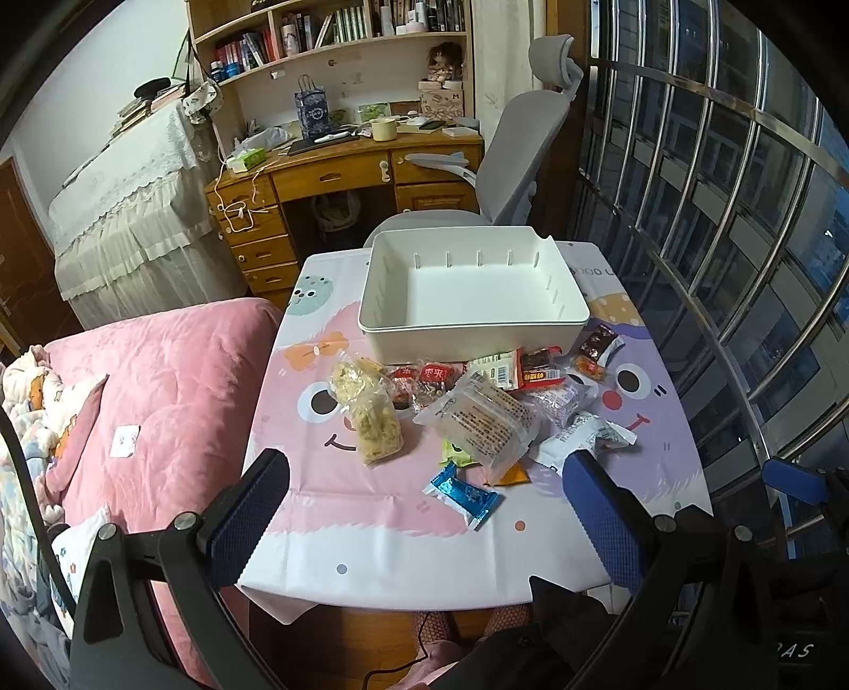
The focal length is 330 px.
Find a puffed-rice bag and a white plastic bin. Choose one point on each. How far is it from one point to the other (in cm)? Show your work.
Puffed-rice bag: pixel (372, 420), depth ≈ 37.5 cm
White plastic bin: pixel (473, 332), depth ≈ 41.8 cm
Offset across the image ≈ 16.3 cm
Depth offset = 41.8 - 37.5 = 4.3 cm
Distance = √(offset across the image² + depth offset²) = √(16.3² + 4.3²) = 16.9 cm
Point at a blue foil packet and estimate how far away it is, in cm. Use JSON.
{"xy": [465, 497], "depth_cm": 34.3}
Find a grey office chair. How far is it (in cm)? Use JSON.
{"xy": [520, 138], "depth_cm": 66.4}
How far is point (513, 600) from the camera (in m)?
0.282
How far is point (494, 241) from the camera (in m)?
0.571
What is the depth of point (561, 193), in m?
0.898
